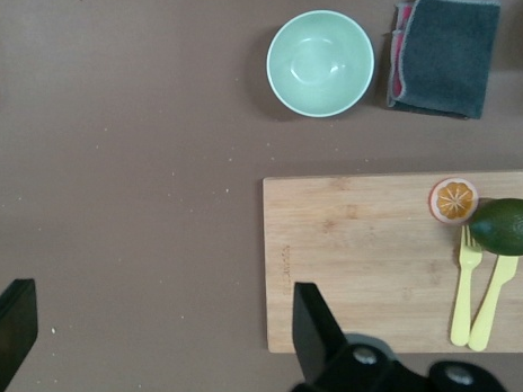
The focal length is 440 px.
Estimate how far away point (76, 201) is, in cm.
59.7
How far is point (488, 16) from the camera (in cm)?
51.1
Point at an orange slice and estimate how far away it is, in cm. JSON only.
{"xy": [454, 196], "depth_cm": 53.5}
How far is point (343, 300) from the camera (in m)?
0.566
